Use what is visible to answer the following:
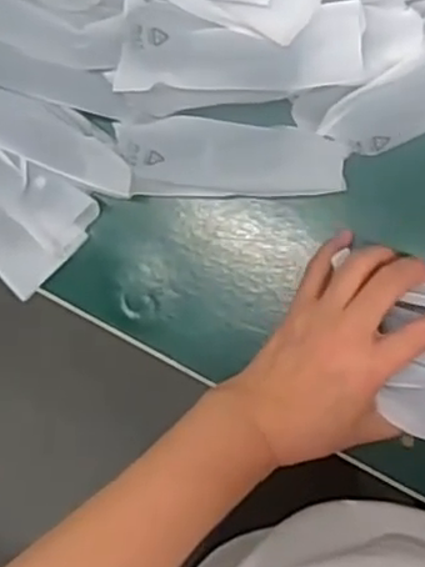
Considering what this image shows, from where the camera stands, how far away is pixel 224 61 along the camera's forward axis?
1.549 feet

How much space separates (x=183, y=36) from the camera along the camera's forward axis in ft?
1.539

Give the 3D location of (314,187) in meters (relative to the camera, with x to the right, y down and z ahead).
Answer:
(0.066, -0.062, 0.503)

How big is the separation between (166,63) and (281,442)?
23.6 cm

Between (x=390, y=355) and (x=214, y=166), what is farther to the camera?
(x=214, y=166)

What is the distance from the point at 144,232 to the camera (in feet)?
1.781

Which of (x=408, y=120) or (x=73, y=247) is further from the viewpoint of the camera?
(x=73, y=247)

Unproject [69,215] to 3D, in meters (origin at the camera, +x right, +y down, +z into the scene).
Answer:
(-0.094, -0.046, 0.525)

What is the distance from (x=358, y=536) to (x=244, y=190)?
8.67 inches

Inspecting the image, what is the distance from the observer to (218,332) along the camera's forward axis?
52.9 cm

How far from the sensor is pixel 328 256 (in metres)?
0.485

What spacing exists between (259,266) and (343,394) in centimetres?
11.6

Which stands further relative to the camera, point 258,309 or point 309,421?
point 258,309

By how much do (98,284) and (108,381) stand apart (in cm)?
168.0

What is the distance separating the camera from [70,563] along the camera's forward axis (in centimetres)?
39.4

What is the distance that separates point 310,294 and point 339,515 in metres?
0.141

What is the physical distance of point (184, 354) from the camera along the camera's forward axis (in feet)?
1.746

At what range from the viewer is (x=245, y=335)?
1.723 feet

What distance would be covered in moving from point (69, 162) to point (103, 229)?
0.188ft

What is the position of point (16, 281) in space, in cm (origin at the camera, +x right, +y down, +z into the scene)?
(-13.0, -0.3, 54.1)

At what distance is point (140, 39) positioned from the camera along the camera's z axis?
47.4cm
